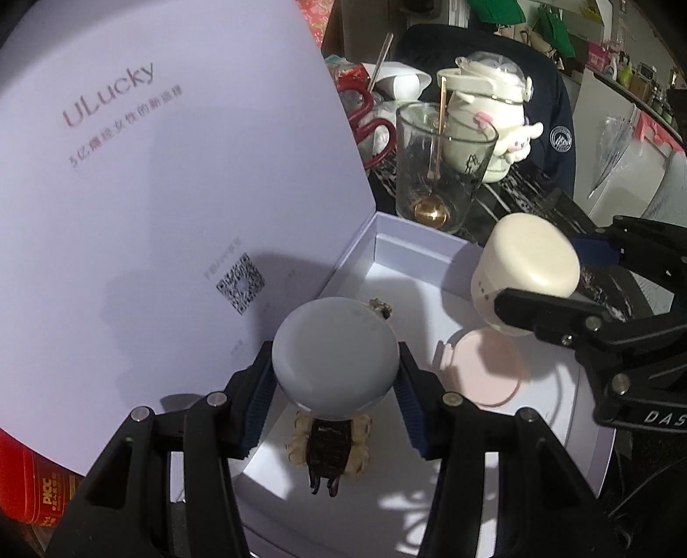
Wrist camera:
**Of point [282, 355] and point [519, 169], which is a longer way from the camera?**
Point [519, 169] is further.

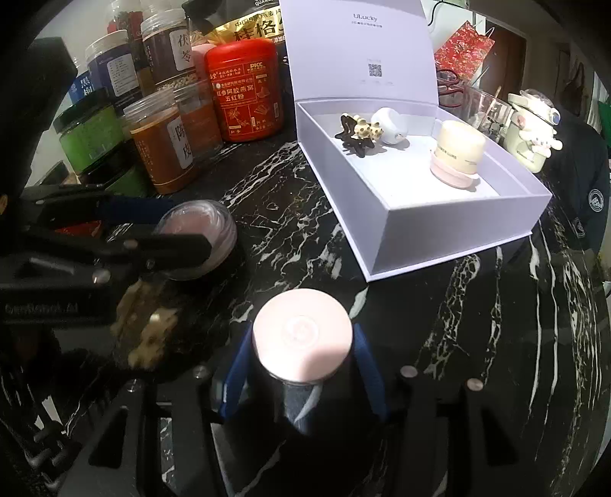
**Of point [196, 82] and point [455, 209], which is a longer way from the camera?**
Point [196, 82] is further.

